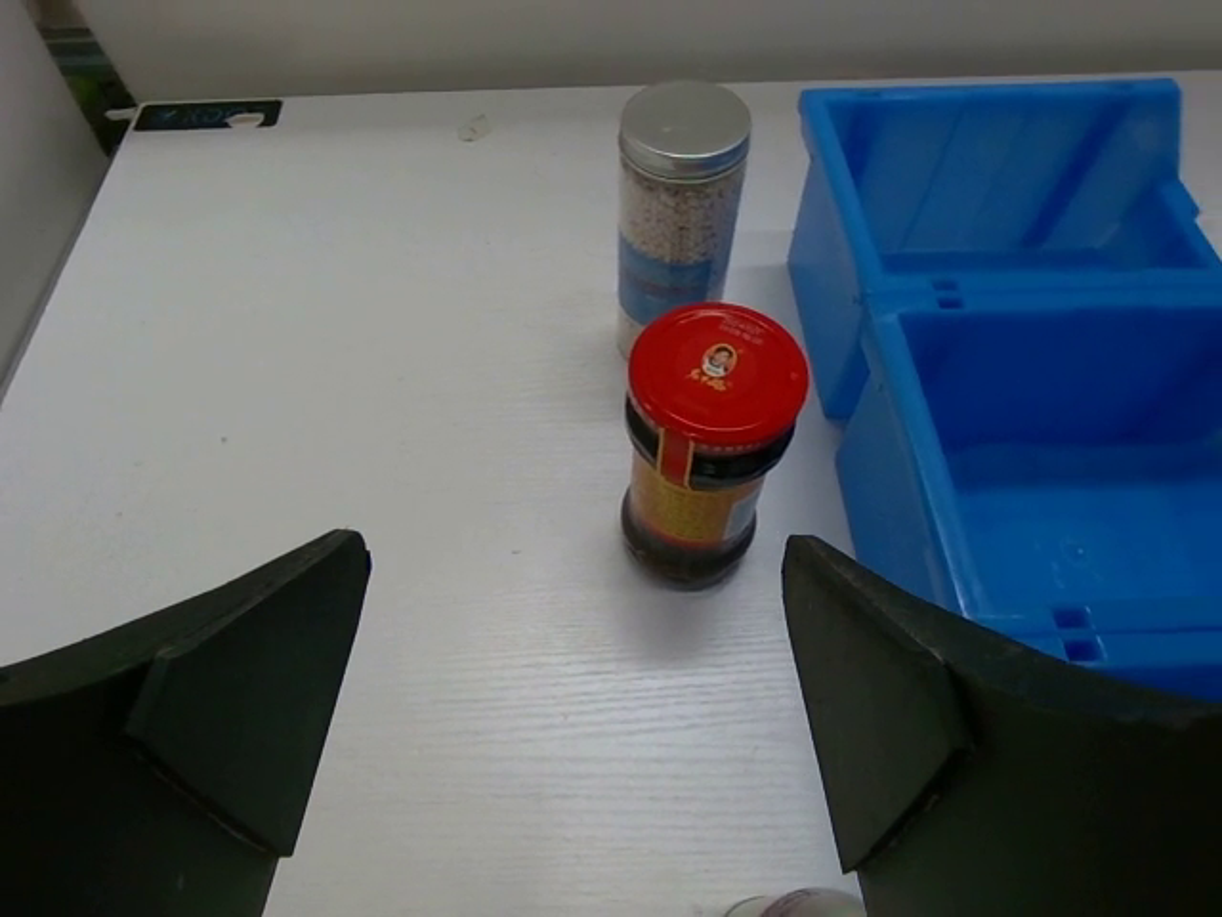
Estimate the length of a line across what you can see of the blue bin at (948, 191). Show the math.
Physical size ≈ 23.2 cm
Edges: (789, 263), (1177, 169)
Size in the image = √((1177 - 789)² + (263 - 169)²) = 399 px
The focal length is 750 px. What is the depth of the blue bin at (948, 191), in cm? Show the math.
Distance from the camera = focal length × physical size / size in the image = 750 × 23.2 / 399 = 43.6 cm
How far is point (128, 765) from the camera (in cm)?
7.8
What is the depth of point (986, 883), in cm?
7.2
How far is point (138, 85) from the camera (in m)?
0.595
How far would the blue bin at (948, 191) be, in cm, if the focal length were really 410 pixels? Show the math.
Distance from the camera = focal length × physical size / size in the image = 410 × 23.2 / 399 = 23.8 cm
